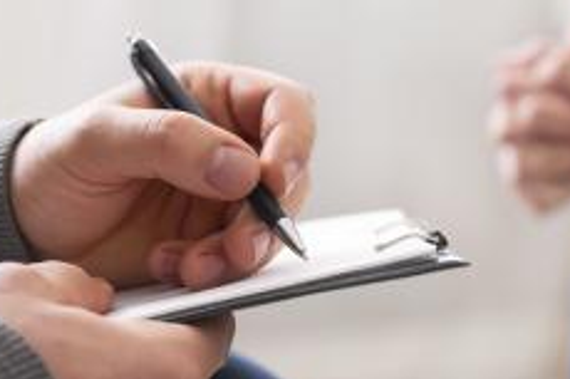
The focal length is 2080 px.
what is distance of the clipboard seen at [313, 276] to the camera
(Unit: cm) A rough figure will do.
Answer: The camera is 103 centimeters from the clipboard seen at [313, 276].
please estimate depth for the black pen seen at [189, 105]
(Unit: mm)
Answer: Close to 1144 millimeters.
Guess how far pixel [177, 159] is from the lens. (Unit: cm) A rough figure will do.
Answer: Approximately 107 centimeters.
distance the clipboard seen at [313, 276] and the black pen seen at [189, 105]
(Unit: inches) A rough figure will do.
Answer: Somewhere around 7 inches.
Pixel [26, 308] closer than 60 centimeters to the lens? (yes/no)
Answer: No.
